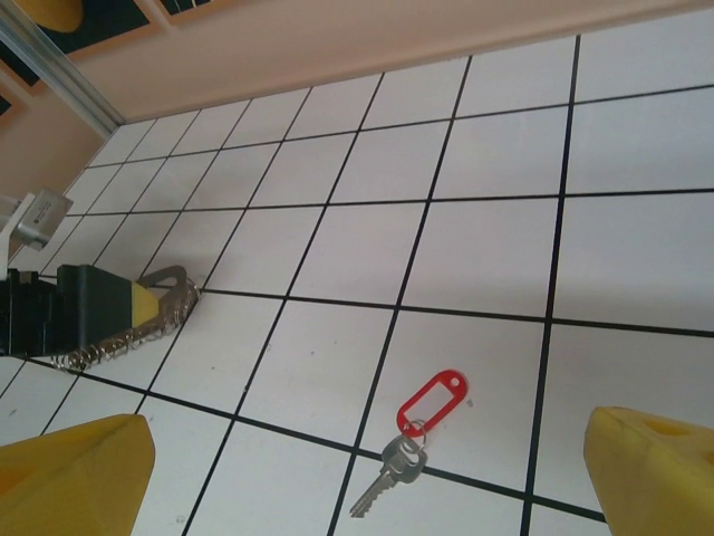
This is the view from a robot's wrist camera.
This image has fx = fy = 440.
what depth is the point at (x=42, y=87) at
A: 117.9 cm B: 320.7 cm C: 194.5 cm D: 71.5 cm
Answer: D
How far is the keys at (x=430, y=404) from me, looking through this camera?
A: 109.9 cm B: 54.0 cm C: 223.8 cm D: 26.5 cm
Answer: D
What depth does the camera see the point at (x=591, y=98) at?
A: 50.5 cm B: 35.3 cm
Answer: B
